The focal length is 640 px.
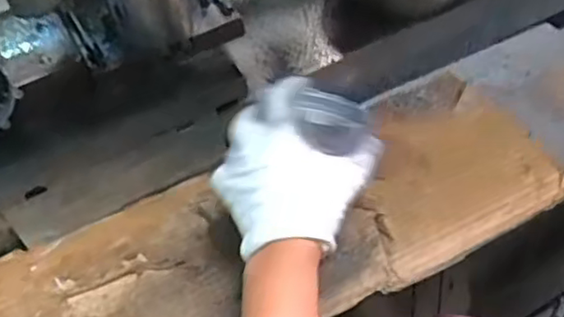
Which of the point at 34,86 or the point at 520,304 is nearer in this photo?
the point at 34,86

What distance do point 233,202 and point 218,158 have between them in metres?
0.154

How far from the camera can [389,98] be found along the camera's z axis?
2.290 ft

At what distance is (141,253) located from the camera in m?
0.599

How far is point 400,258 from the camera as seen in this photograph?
549 millimetres

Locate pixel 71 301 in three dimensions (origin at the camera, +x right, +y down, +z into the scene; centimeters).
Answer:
(-18.3, 12.5, 57.2)

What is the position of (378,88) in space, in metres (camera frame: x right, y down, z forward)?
(0.116, -0.084, 0.759)

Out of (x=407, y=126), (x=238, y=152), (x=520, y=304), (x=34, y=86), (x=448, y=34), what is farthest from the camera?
(x=520, y=304)

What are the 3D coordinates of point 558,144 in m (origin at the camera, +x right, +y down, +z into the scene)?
(0.271, -0.014, 0.612)

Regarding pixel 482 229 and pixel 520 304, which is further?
pixel 520 304

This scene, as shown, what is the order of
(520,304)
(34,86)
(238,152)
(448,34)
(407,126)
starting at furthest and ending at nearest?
(520,304) > (448,34) > (407,126) > (34,86) > (238,152)

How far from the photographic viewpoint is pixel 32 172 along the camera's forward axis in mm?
581

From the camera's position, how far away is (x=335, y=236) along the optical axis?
0.482 metres

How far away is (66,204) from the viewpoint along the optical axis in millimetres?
606

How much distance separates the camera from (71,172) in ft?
1.948

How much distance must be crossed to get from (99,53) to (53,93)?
0.191ft

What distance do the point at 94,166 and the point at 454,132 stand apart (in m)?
0.353

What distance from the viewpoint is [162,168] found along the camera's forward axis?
24.83 inches

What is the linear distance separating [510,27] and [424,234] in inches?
13.74

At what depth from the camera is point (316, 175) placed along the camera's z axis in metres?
0.486

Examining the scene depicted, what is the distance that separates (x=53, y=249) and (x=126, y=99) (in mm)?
158

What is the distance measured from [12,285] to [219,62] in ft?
0.912
